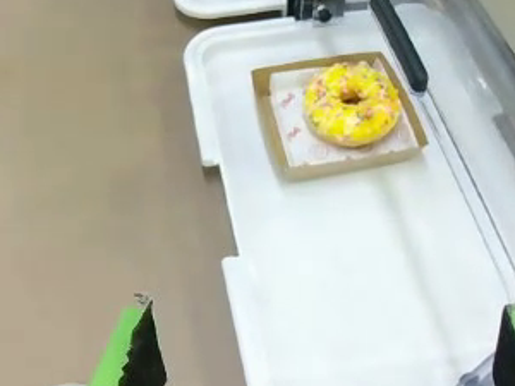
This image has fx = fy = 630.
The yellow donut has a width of 3.7 inches.
